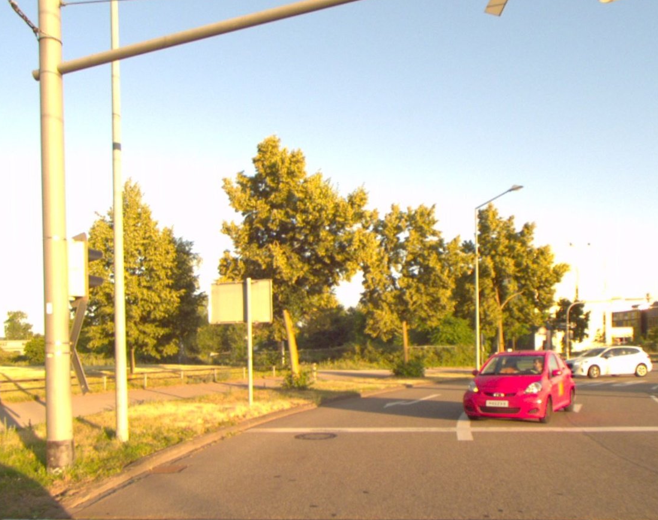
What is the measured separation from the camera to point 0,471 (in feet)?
23.1

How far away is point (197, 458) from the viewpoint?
8308 millimetres

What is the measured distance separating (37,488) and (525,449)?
7.23 meters

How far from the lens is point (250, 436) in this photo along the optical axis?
34.4ft

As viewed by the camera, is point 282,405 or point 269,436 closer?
point 269,436

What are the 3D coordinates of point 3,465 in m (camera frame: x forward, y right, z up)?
(7.44, -4.88, -3.03)

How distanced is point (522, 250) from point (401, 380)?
44.9 ft

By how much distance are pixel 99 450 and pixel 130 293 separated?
45.1ft

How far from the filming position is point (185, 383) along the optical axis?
78.4 feet

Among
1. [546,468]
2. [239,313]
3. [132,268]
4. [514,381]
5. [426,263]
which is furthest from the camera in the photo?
[426,263]

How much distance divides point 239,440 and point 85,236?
17.9 m

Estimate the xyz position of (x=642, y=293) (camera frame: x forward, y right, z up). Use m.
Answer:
(45.90, 24.95, -2.95)

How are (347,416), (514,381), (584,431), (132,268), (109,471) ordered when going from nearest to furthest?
(109,471) < (584,431) < (514,381) < (347,416) < (132,268)

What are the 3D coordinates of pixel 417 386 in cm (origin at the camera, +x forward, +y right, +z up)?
(2278, 364, -537)

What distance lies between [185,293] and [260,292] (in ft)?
30.8

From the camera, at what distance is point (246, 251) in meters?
20.4

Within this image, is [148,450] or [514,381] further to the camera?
[514,381]

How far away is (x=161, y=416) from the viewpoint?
13.1m

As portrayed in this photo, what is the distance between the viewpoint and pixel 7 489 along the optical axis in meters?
6.29

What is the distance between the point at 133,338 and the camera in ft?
72.8

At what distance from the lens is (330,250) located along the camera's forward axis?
18.9m

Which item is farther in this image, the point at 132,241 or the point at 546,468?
the point at 132,241

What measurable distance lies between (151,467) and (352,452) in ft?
10.7
